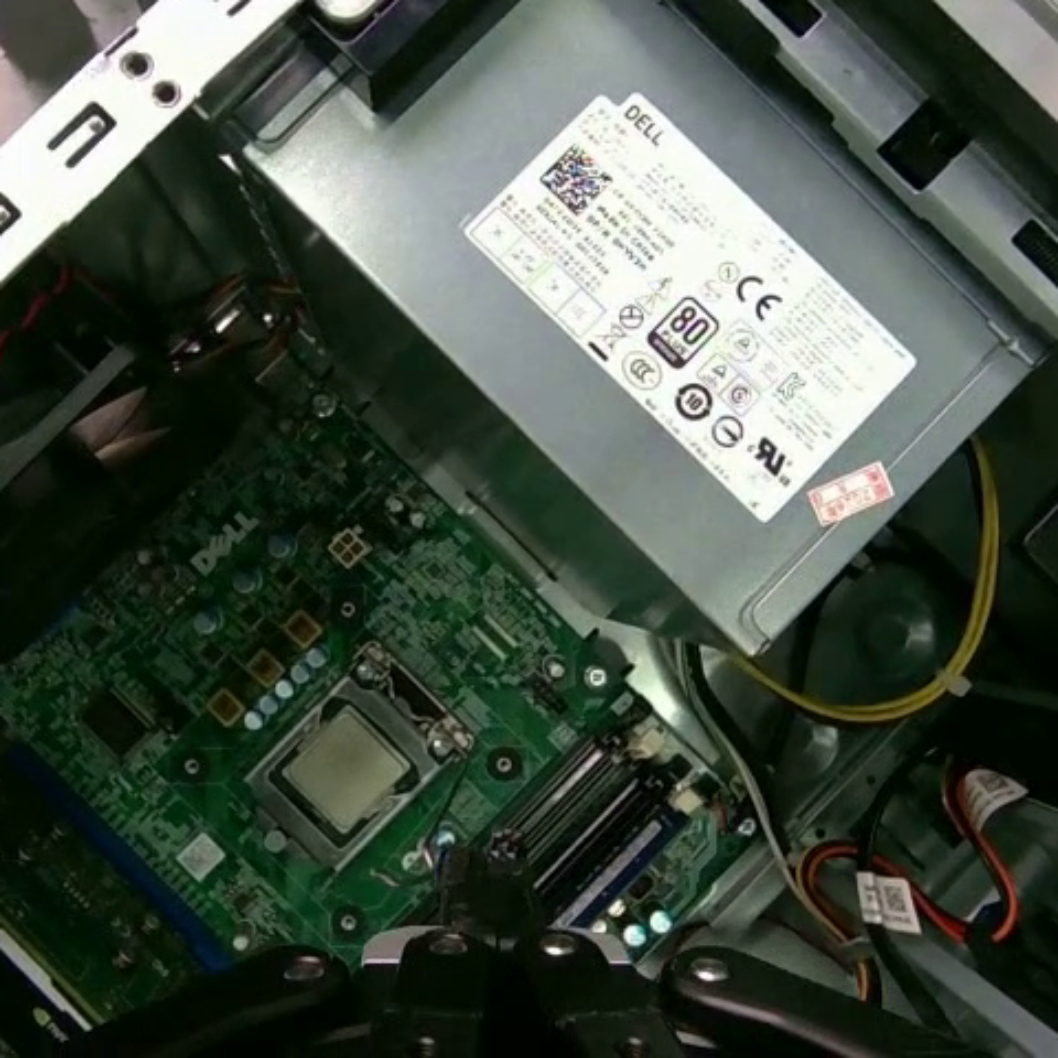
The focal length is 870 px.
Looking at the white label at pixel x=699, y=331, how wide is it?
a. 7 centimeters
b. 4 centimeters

b

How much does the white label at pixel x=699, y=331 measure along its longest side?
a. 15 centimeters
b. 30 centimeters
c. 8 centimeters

c

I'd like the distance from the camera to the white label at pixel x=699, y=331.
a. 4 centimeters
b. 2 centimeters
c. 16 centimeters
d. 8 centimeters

c

